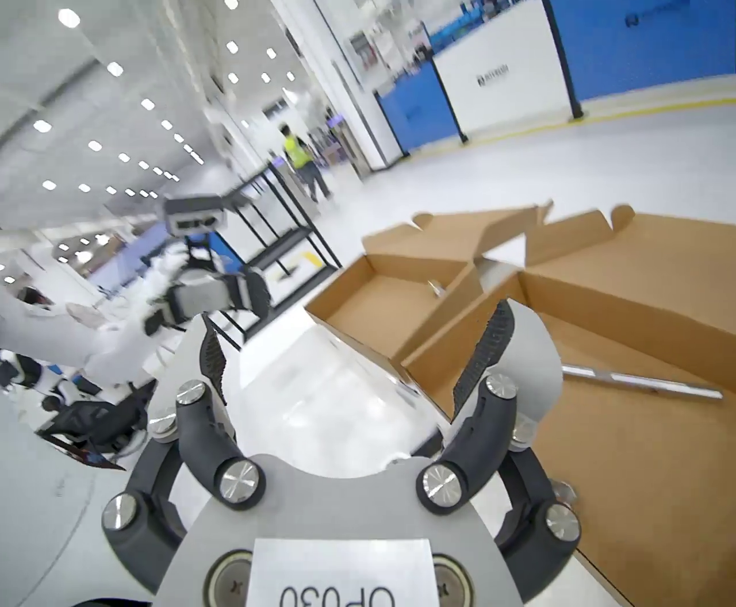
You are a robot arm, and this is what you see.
The scene depth at the point at column 416, row 203 is 2.8 meters.
Out of the point at column 340, row 42 and the point at column 206, row 450, the one further from the camera is the point at column 340, row 42.
Weighing the point at column 221, row 98 against the point at column 193, row 260 for camera distance, the nearer is the point at column 193, row 260.
Looking through the camera, the point at column 81, row 119 is about 3.8 meters away.
The distance between the lens and the point at column 401, row 95 is 3.6 meters.
The segment joining the point at column 401, row 95 and the point at column 416, row 203 has a length of 2.0 meters.
